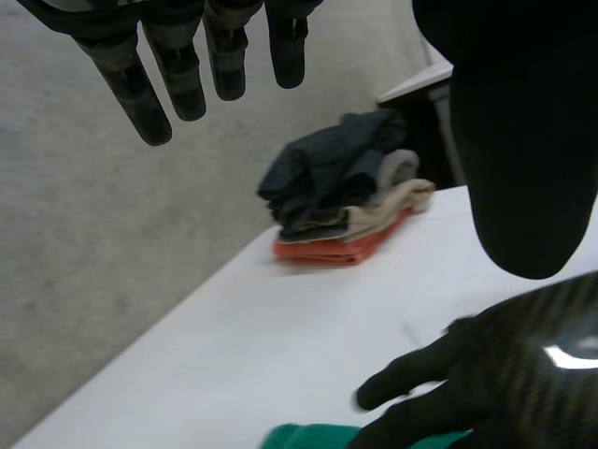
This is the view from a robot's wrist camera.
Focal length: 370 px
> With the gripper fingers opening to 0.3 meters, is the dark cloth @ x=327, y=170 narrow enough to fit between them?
yes
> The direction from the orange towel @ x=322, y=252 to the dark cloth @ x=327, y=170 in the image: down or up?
up
